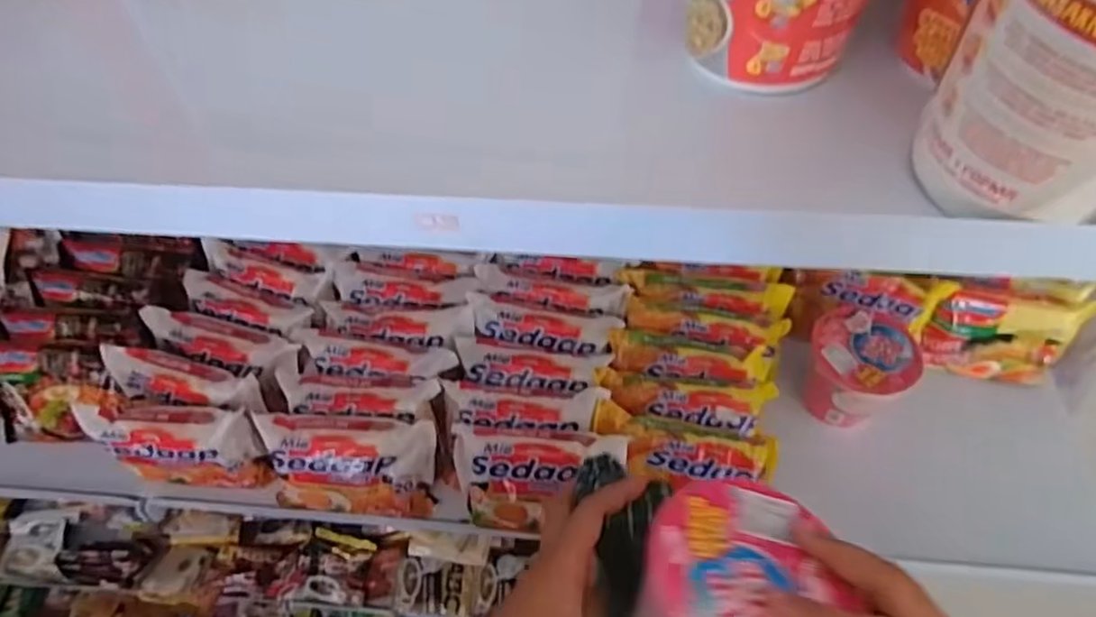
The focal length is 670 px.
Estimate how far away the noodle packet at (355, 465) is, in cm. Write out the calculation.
Edges: (253, 425), (436, 435)
True size ≈ 15.8 cm
Size in pixels = √((436 - 253)² + (435 - 425)²) = 183 px
Distance = focal length · true size / size in pixels = 670 · 15.8 / 183 = 57.8 cm
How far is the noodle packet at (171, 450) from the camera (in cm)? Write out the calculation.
Edges: (87, 436), (263, 443)
True size ≈ 15.6 cm
Size in pixels = √((263 - 87)² + (443 - 436)²) = 176 px
Distance = focal length · true size / size in pixels = 670 · 15.6 / 176 = 59.4 cm
